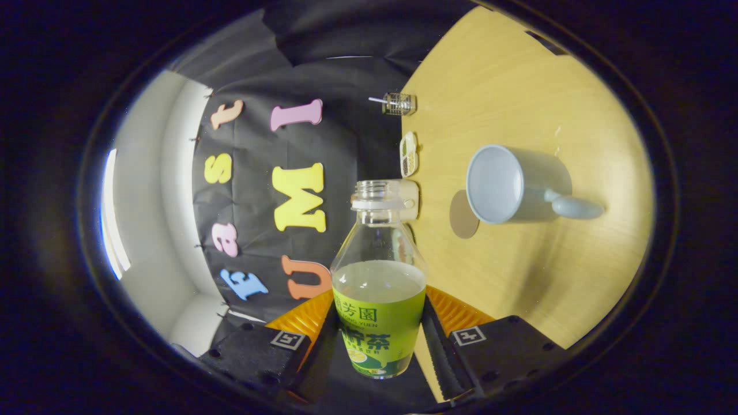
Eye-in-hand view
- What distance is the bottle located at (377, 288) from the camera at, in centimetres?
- Its depth is about 9.8 centimetres.
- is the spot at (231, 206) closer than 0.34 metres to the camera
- no
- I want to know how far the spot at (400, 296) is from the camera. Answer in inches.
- The depth is 3.8 inches.
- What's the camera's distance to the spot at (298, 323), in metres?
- The spot at (298, 323) sits about 0.083 metres away.
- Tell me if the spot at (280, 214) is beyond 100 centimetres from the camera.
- no
